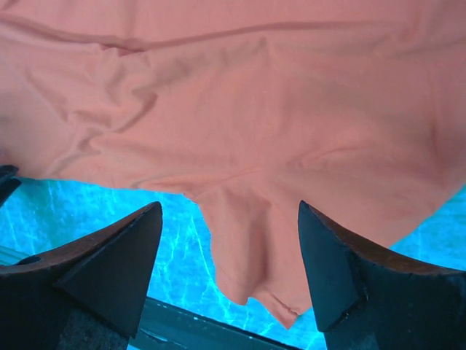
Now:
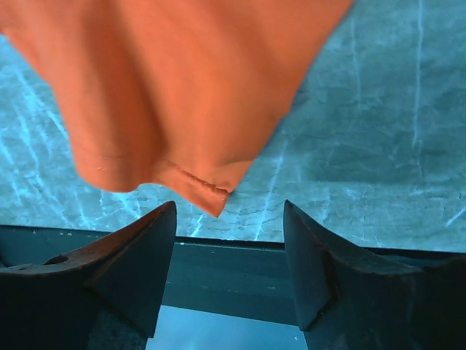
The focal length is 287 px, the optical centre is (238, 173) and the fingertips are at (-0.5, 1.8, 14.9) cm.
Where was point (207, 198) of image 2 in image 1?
[283, 315]
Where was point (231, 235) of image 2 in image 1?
[289, 341]
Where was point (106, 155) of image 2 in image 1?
[240, 284]
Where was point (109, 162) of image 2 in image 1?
[240, 288]
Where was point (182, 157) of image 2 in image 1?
[275, 287]
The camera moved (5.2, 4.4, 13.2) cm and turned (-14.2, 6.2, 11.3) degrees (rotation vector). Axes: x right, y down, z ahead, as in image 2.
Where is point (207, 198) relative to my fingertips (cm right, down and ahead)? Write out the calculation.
Match in image 1: (283, 315)
Lens distortion: small
Corrected for the turn = (283, 315) rotated by (14.2, -6.2, -11.3) degrees = (267, 226)
Shift in x = 267 - 207 = 60 px
Pixels from centre = 267 - 238 = 29 px
Depth = (focal length * move right - pixels from centre * move ahead) / shift = (287 * 5.2 - 29 * 13.2) / 60 = (1492.4 - 382.8) / 60 = 1109.6 / 60 = 18.5 cm
Right of the camera = (x - centre x) * depth / focal length = (207 - 238) * 18.5 / 287 = -2.0 cm
Down from the camera = (y - centre y) * depth / focal length = (198 - 173) * 18.5 / 287 = 1.6 cm
From the fingertips = (right, down, depth) - fingertips = (-2.0, 1.6, 18.5) - (-0.5, 1.8, 14.9) = (-1.5, -0.2, 3.6) cm
Between the fingers? no
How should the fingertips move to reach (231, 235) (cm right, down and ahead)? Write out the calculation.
Match in image 1: (289, 341)
Lens distortion: small
Corrected for the turn = (289, 341) rotated by (14.2, -6.2, -11.3) degrees = (276, 246)
Shift in x = 276 - 231 = 45 px
Pixels from centre = 276 - 238 = 38 px
Depth = (focal length * move right - pixels from centre * move ahead) / shift = (287 * 5.2 - 38 * 13.2) / 45 = (1492.4 - 501.6) / 45 = 990.8 / 45 = 22.0 cm
Right of the camera = (x - centre x) * depth / focal length = (231 - 238) * 22.0 / 287 = -0.5 cm
Down from the camera = (y - centre y) * depth / focal length = (235 - 173) * 22.0 / 287 = 4.8 cm
From the fingertips = (right, down, depth) - fingertips = (-0.5, 4.8, 22.0) - (-0.5, 1.8, 14.9) = (0.0, 3.0, 7.1) cm
Between the fingers? no
